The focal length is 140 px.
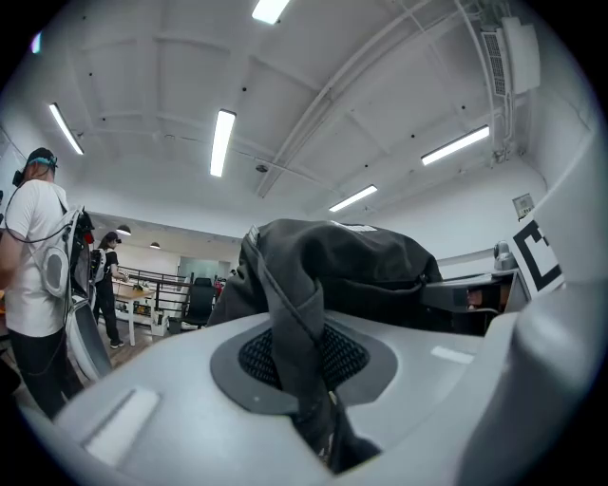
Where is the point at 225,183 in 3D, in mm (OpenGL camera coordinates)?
(-1860, 1416, -3183)

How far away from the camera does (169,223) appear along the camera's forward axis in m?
2.327

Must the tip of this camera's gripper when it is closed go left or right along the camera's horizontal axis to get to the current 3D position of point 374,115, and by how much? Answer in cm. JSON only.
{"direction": "right", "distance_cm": 113.8}

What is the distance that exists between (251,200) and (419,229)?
14.082 feet

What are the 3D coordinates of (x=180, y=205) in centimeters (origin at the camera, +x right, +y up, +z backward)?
(-258.2, 75.8, -251.8)

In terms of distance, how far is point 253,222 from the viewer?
11.358 ft

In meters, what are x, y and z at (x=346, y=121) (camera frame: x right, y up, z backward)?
(0.734, 1.911, -1.852)

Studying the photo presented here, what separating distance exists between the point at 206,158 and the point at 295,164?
6.319 feet

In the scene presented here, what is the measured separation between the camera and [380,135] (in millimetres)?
1949

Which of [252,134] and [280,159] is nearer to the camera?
[252,134]

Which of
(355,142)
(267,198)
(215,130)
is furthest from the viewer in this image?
(267,198)

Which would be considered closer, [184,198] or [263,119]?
[263,119]

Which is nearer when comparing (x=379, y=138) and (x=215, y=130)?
(x=215, y=130)

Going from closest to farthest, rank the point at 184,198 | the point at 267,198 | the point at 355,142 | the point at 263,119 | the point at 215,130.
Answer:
the point at 215,130
the point at 263,119
the point at 355,142
the point at 184,198
the point at 267,198

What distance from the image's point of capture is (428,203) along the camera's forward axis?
8.947ft

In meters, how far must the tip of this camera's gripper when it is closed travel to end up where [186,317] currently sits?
2.926

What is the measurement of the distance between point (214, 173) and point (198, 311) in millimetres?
2457

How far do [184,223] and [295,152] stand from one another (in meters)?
2.668

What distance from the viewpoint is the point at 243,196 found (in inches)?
135.04

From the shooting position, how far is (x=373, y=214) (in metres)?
4.008

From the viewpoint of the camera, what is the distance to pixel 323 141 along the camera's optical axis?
227.8 centimetres

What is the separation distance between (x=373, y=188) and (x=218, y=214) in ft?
10.994

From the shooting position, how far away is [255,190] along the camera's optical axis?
3627 millimetres

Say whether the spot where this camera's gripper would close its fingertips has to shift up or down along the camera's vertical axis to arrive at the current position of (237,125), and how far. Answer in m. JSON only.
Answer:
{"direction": "up", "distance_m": 2.031}

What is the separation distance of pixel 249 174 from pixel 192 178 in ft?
4.487

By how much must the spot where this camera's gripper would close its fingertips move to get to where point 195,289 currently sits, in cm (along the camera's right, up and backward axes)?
(-199.3, -88.3, -215.3)

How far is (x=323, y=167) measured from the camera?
113.36 inches
